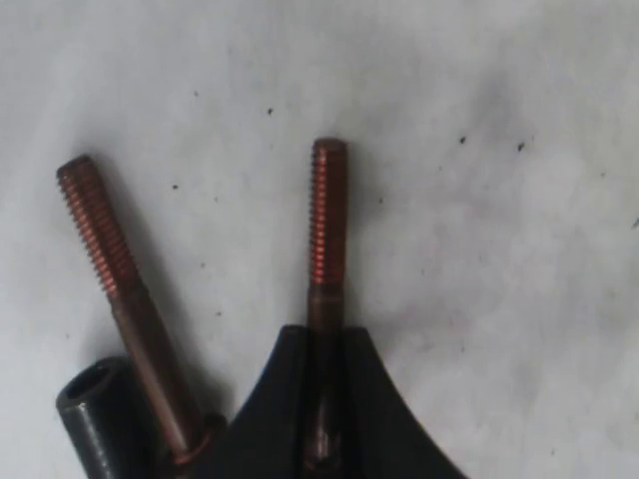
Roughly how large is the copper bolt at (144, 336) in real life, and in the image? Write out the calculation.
Real size ≈ 7.4 cm
Endpoints: (71, 162), (194, 453)
Size in the image = √((194 − 71)² + (453 − 162)²) = 316 px
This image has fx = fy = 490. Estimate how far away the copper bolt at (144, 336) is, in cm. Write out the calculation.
Depth = focal length × real size ÷ size in the image = 490 × 7.4 ÷ 316 = 11.5 cm
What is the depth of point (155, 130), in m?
0.11
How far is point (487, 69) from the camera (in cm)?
10.9
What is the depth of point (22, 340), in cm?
13.2
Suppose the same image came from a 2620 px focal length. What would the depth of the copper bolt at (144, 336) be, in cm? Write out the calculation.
Depth = focal length × real size ÷ size in the image = 2620 × 7.4 ÷ 316 = 61.4 cm
